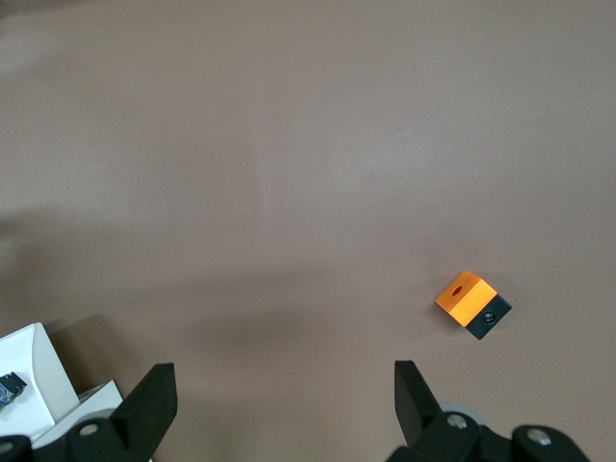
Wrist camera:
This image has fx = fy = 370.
The cabinet seen at (34, 372) lies at roughly 53.5 cm from the camera.
Point (284, 286) lies at roughly 63.9 cm from the camera.
Point (178, 40) lies at roughly 61.5 cm from the camera.
